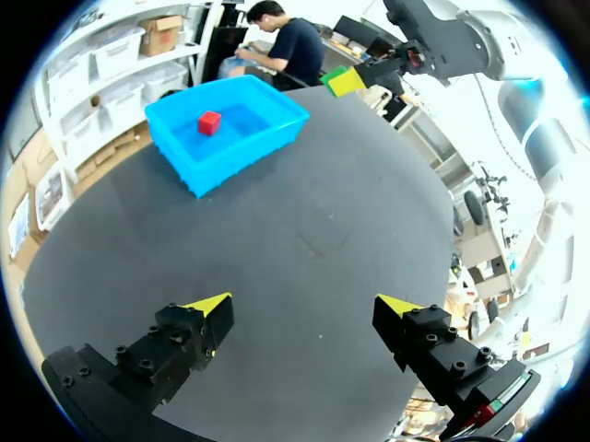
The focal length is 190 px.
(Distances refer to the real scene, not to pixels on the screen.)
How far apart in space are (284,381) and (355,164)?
1.403 feet

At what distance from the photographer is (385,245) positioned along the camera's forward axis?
34.8 cm

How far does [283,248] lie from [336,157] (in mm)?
244

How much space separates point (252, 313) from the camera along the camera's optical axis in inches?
8.05

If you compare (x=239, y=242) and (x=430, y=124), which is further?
(x=430, y=124)

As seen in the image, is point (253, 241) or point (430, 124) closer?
point (253, 241)

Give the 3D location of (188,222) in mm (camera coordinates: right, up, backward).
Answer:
(-145, 4, -215)

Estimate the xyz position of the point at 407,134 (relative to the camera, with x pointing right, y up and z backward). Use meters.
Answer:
(1.517, 1.330, -2.338)

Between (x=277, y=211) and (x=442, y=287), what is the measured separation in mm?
450

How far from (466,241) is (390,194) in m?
1.936

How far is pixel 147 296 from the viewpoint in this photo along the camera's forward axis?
6.15 inches

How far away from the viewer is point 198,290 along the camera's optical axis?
0.620 feet

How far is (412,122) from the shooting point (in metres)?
2.150

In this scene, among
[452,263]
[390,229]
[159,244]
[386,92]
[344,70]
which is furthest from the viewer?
[452,263]

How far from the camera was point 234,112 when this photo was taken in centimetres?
32.5

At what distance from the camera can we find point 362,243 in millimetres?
324

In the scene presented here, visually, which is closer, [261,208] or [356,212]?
[261,208]

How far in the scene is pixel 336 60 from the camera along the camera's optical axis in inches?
73.05

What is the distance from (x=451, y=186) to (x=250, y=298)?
292.9cm

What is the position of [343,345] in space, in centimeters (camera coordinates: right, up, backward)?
(5.6, -16.9, -23.2)

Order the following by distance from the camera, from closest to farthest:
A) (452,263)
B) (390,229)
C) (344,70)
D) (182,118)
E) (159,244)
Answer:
(344,70) → (159,244) → (182,118) → (390,229) → (452,263)

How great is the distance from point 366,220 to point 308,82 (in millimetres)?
1022

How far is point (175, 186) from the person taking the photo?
0.739 feet
